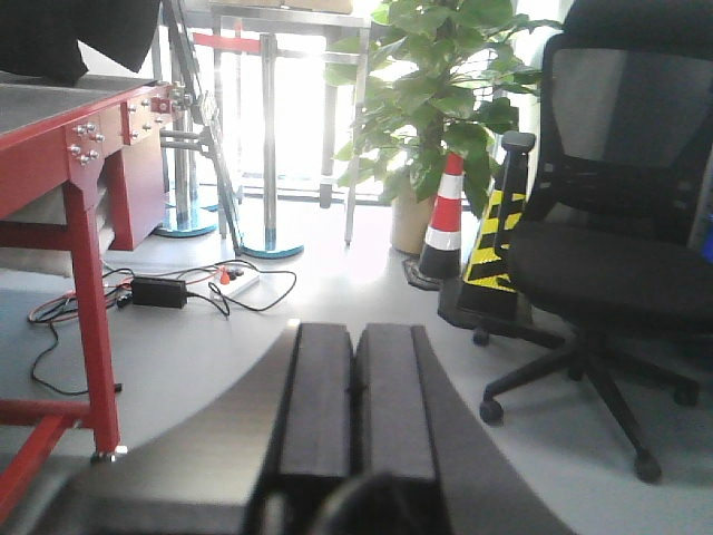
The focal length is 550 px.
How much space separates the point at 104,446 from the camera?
118.0 centimetres

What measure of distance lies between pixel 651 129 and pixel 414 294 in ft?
3.04

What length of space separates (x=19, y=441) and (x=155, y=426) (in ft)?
0.96

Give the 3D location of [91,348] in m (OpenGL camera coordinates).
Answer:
(-0.498, -0.212, -1.091)

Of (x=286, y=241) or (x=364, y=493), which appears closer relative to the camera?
(x=364, y=493)

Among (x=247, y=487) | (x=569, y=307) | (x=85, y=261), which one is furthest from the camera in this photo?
(x=569, y=307)

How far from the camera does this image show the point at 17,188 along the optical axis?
2.545ft

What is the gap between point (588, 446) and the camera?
4.413ft

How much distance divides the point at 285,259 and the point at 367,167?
20.41 inches

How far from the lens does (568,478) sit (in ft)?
4.09

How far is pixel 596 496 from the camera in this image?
1202 millimetres

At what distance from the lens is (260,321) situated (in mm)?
1804

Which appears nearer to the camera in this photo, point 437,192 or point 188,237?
point 437,192

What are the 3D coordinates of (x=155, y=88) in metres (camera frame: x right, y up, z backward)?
(-0.455, 0.366, -1.333)

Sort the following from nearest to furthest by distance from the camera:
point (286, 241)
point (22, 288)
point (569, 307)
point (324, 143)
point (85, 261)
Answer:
point (85, 261), point (569, 307), point (22, 288), point (286, 241), point (324, 143)

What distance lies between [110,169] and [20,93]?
21.9cm

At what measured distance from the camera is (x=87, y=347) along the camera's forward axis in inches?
42.95

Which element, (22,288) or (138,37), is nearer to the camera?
(138,37)

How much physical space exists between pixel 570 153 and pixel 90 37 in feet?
4.13

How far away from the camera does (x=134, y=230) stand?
1.24m

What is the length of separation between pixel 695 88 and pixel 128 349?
67.35 inches

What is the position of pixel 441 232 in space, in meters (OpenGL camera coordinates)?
(0.369, 0.032, -2.087)

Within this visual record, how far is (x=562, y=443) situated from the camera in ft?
4.44
